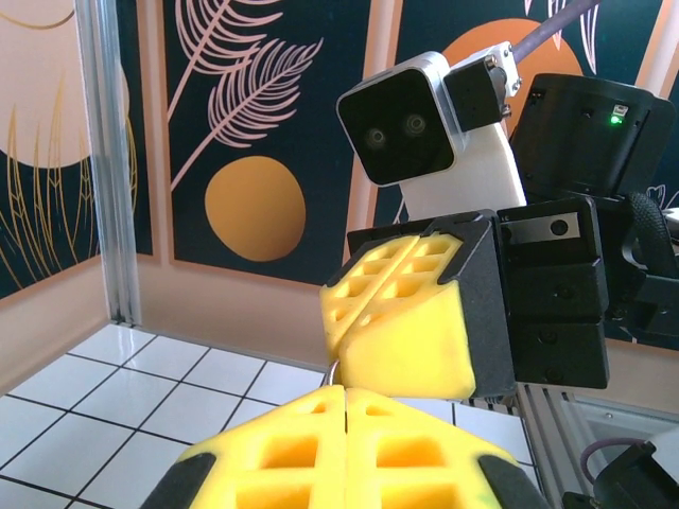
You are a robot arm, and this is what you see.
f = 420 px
Along the viewing direction, how far away is the spot at [36, 454]? Tell me briefly. Roughly 47.9 cm.
Tell me how far it is between the spot at [30, 369] and the spot at [162, 309]. Tell me briefly. About 23.5 cm.
Camera-to-spot at [162, 309] range? Tell me briefly. Maybe 80.4 cm.
Give me the depth of the spot at [249, 199]. Tell me briefly. About 69.4 cm from the camera.
